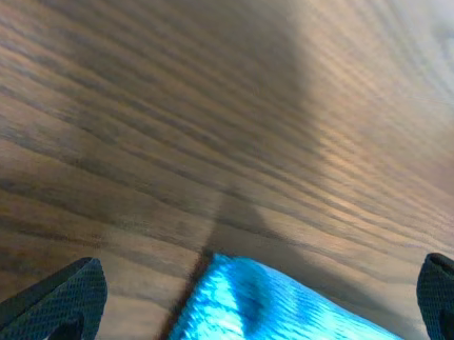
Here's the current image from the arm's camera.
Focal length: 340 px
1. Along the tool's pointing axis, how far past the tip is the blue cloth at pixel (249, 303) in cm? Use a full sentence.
The along-axis distance from the fingertips to the blue cloth works out to 2.0 centimetres.
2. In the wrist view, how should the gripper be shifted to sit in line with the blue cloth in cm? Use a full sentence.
Aligning the claw with the blue cloth in the tool frame takes 0.2 centimetres left and 3.7 centimetres down.
